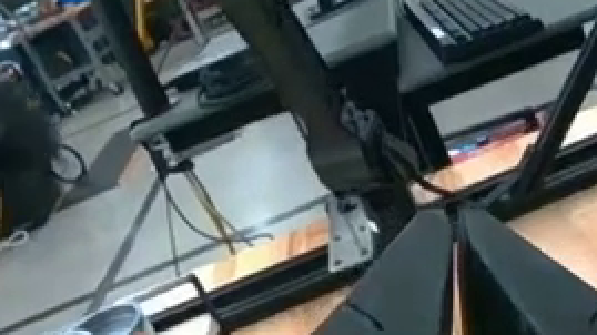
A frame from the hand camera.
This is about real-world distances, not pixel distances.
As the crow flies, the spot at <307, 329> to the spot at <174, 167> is 610 millimeters.
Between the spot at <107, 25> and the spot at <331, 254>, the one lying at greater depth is the spot at <107, 25>.
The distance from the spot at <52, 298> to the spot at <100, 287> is 282 millimeters.
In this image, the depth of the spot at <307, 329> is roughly 743 millimeters.
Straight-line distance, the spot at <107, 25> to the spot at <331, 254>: 599 millimeters.
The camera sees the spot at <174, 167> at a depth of 1287 millimeters.
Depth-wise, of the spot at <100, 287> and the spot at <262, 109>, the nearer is the spot at <262, 109>.
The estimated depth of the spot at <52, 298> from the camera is 3540 millimeters.
